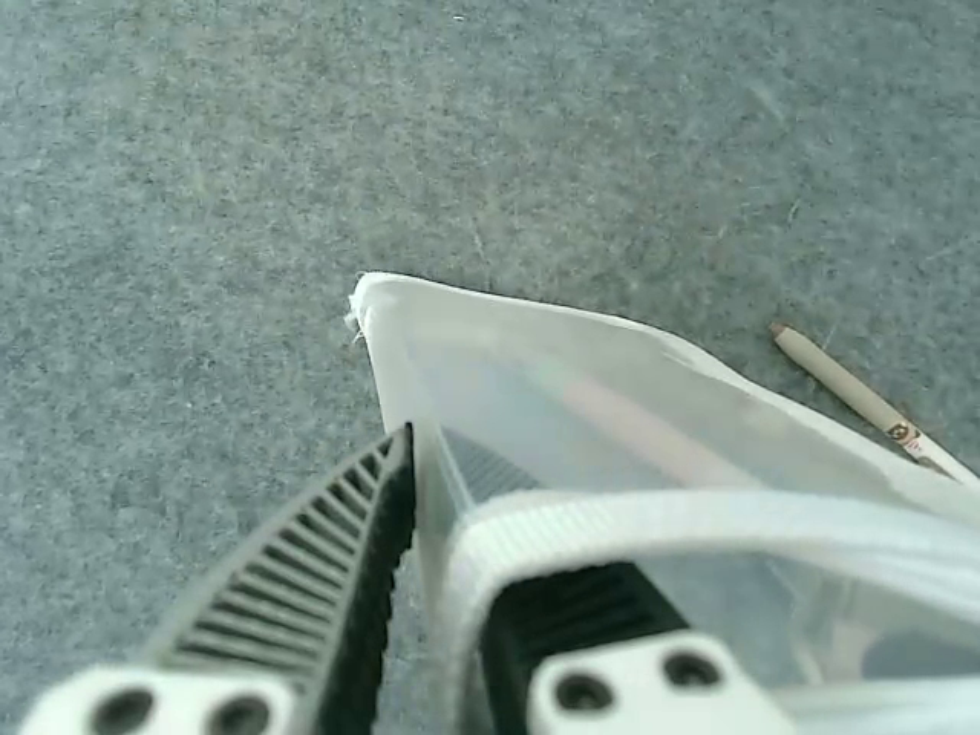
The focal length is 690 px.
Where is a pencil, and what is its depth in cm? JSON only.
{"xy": [858, 401], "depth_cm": 28.6}
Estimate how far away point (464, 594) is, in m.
0.096
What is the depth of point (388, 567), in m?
0.108
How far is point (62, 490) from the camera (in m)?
0.259
